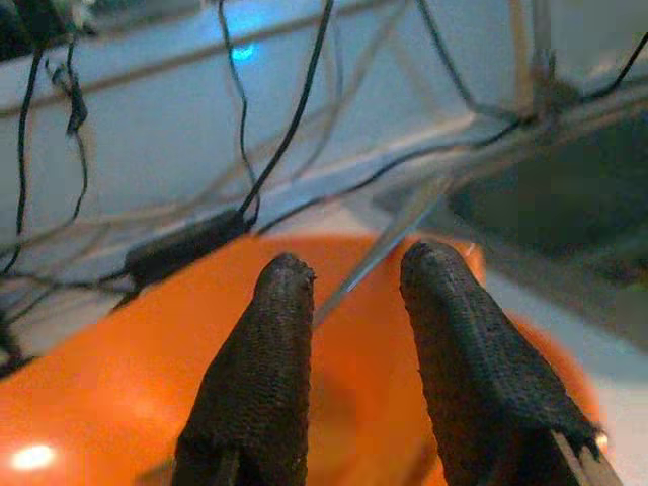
Q1. What's the distance between the spot at x=188, y=198 and the spot at x=644, y=220 (centimetres)? Roughly is fine. Don't use digits.
A1. Fifty-seven centimetres

Q2. Where along the depth axis is the spot at x=644, y=220, counting from the camera (centimetres)? Roughly is fine. Don't use digits.
A2. Fifty-two centimetres

Q3. Tell which is farther away: the spot at x=267, y=13 or the spot at x=242, y=191.
A3. The spot at x=242, y=191

Q4. What is the distance between the camera and the spot at x=438, y=130 (centimetres)? Roughly is fine. Don't use digits.
A4. Fifty-two centimetres

Q5. i need the depth for the spot at x=146, y=116
I need it in centimetres. Roughly is fine. Don't use digits.
A5. Forty-two centimetres

Q6. What's the z-distance of the spot at x=188, y=198 from the camera (centimetres)? Roughly is fine. Don't use digits.
A6. Forty-six centimetres

Q7. Estimate how far from the lens the spot at x=132, y=259 is. I need it in centimetres. Roughly is fine. Don't use digits.
A7. Forty-two centimetres

Q8. If I drew a straight line from the spot at x=146, y=116 to the spot at x=242, y=191, how long would it be (centimetres)? Roughly is fine. Don't use digits.
A8. Thirteen centimetres

